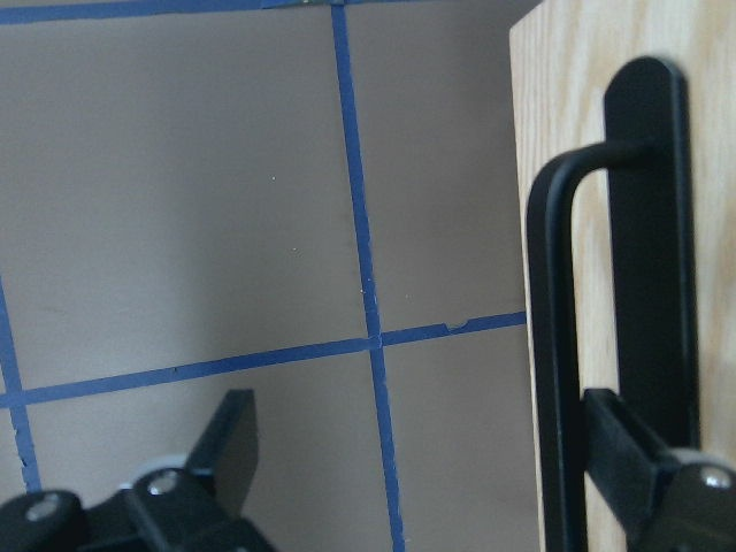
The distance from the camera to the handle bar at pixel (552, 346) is 13.8 centimeters.
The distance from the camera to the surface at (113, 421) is 35.9 centimeters.
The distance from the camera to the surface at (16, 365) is 34.5 centimeters.
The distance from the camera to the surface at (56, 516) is 9.0 centimeters.
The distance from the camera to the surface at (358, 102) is 36.6 centimeters.
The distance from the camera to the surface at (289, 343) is 37.4 centimeters.
